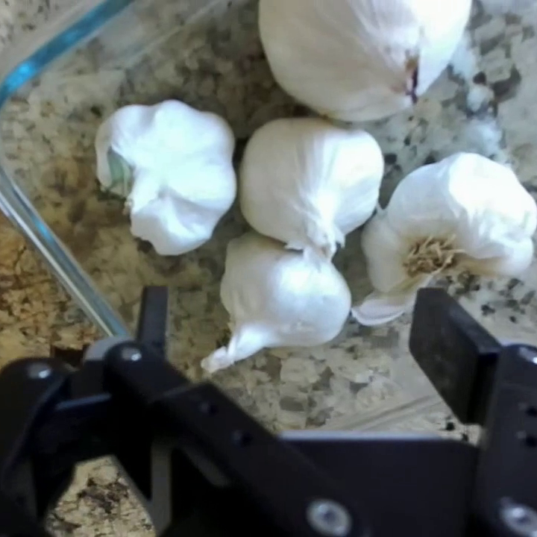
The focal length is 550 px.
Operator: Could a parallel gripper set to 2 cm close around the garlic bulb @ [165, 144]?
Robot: no
